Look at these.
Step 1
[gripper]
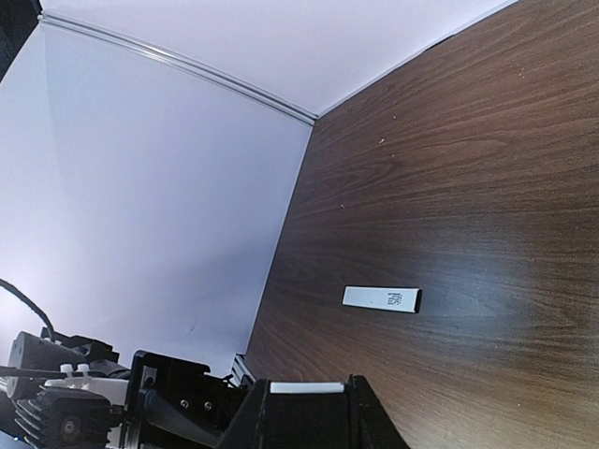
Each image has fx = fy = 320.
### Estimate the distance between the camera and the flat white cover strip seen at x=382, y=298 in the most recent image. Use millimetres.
404 mm.

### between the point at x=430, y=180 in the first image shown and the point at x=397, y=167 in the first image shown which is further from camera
The point at x=397, y=167 in the first image shown.

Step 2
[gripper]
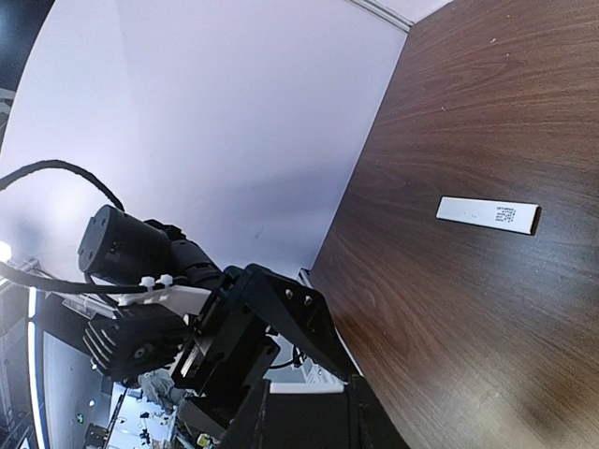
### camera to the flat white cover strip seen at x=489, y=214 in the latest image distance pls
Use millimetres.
300 mm.

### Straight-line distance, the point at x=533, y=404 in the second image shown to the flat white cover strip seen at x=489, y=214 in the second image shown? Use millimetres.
197 mm.

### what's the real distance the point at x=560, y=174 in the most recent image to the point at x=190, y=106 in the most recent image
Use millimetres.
718 mm.

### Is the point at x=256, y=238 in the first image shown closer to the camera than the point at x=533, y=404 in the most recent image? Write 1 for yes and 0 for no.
0

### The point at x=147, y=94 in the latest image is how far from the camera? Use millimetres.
653 mm.

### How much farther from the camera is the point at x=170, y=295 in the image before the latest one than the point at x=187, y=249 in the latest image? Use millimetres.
492 mm.

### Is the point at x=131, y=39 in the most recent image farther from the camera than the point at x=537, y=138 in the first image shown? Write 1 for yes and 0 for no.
1

